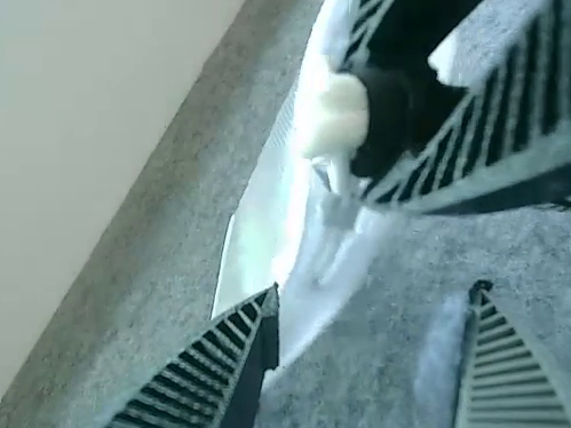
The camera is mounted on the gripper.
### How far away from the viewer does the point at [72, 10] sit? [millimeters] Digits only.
468

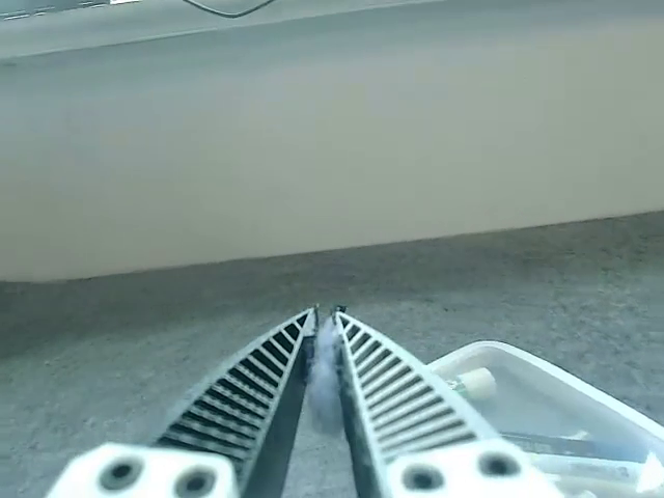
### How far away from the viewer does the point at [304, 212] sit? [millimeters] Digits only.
502

